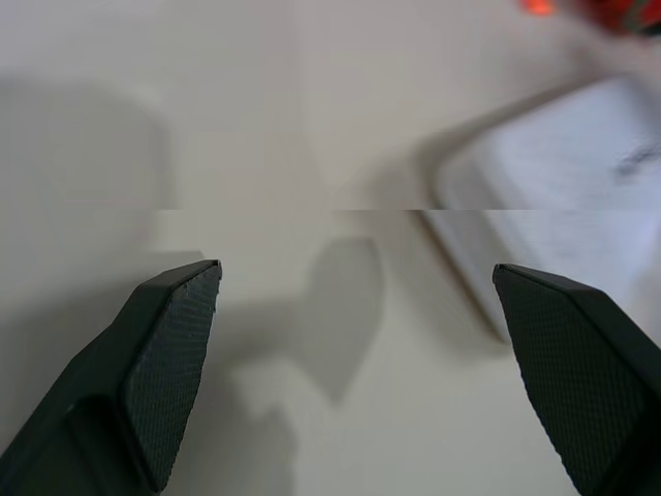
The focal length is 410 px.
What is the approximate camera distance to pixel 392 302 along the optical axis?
0.142 m

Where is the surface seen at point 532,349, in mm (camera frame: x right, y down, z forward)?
(42, 21, 85)

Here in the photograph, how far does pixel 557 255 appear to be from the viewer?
0.149m

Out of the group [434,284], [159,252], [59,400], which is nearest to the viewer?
[59,400]

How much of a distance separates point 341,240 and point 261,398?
5.7 centimetres

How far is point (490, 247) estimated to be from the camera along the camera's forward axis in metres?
0.148

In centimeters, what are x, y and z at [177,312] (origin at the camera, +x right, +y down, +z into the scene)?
(-2.9, 1.2, 7.6)

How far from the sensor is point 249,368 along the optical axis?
11.3 cm

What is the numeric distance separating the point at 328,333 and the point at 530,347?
6.0cm

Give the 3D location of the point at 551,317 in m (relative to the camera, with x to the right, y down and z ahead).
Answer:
(0.042, 0.013, 0.078)

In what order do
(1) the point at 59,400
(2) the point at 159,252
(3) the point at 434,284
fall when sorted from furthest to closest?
(3) the point at 434,284 → (2) the point at 159,252 → (1) the point at 59,400

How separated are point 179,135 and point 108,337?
0.075 metres

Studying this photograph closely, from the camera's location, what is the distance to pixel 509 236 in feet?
0.477

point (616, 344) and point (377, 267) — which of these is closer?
point (616, 344)

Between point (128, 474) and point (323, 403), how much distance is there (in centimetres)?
6.5

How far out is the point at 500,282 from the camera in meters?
0.103

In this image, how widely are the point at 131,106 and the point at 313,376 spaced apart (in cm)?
9.5

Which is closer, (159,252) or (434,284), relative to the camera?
(159,252)

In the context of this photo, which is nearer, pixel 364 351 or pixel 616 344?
pixel 616 344

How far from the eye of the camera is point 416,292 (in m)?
0.147

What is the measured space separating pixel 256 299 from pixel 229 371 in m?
0.022

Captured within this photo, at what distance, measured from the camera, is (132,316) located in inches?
2.67

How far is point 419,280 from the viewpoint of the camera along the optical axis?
5.87 inches
